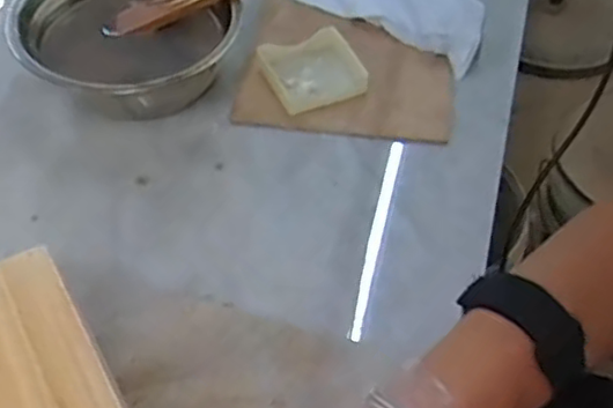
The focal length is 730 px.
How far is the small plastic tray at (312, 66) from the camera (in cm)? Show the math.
Edges: (268, 85), (359, 58)
Physical size ≈ 8.0 cm
Size in the image = sqrt((359 - 268)^2 + (85 - 58)^2) = 95 px
Depth = focal length * physical size / size in the image = 730 * 8.0 / 95 = 61.5 cm
